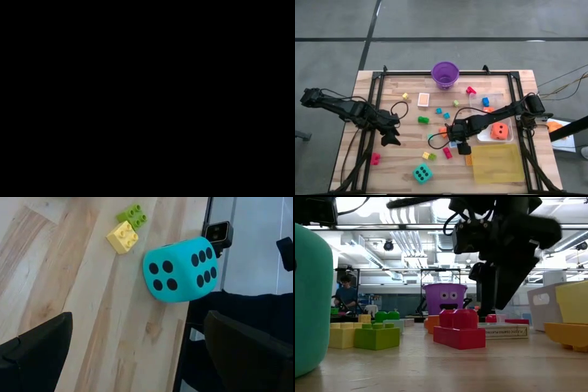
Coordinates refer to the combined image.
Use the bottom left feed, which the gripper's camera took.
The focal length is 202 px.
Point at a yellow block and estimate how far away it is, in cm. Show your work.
Position in the image: (122, 237)
Endpoints: (112, 245), (134, 230)
Size in the image = √((134 - 112)² + (245 - 230)²) = 27 px
Physical size ≈ 3.7 cm
Distance = focal length × physical size / size in the image = 202 × 3.7 / 27 = 27.7 cm
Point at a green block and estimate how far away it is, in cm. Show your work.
Position in the image: (131, 215)
Endpoints: (126, 209), (139, 228)
Size in the image = √((139 - 126)² + (228 - 209)²) = 23 px
Physical size ≈ 3.1 cm
Distance = focal length × physical size / size in the image = 202 × 3.1 / 23 = 27.2 cm
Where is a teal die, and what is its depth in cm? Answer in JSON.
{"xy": [180, 270], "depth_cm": 25.9}
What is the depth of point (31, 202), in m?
0.218
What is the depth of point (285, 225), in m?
3.587
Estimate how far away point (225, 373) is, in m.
0.087
